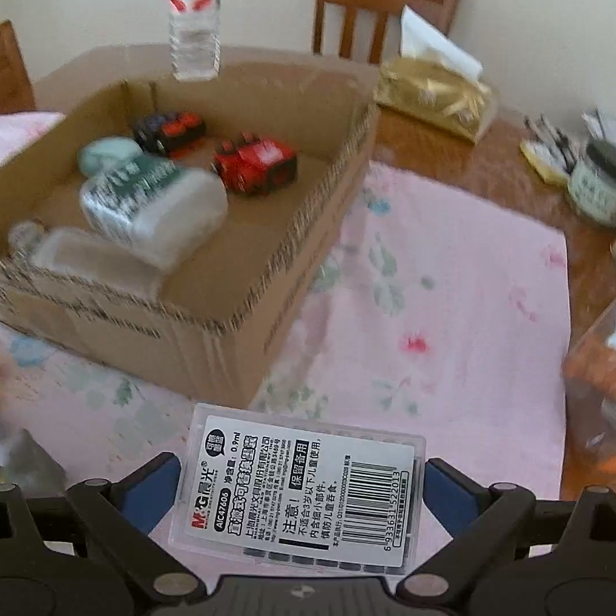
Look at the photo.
At its longest, the white label at (270, 488) measures roughly 7.0 cm.
The z-distance from the camera to the gold tissue pack is 38.5 cm.
Given the white label at (270, 488) and the cardboard box at (213, 333), the farther one from the lens is the cardboard box.
